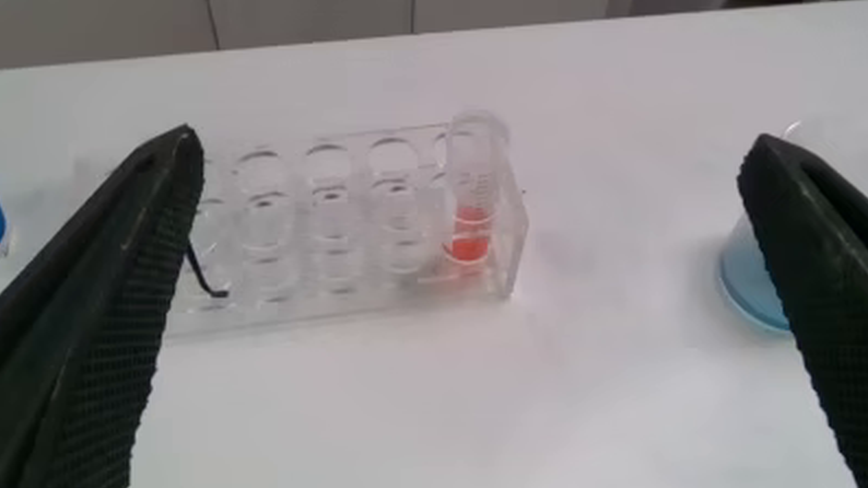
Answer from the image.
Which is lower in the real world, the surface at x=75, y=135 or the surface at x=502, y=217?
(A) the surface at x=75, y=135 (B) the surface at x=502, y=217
A
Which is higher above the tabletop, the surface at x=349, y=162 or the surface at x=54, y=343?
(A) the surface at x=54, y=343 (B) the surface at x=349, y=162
A
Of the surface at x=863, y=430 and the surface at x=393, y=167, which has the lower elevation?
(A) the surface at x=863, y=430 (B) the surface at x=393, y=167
B
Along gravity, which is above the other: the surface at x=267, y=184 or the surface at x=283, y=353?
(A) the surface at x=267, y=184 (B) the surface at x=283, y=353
A
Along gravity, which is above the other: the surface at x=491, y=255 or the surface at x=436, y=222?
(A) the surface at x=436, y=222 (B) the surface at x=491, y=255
A
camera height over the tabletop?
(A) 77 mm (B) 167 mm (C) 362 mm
C
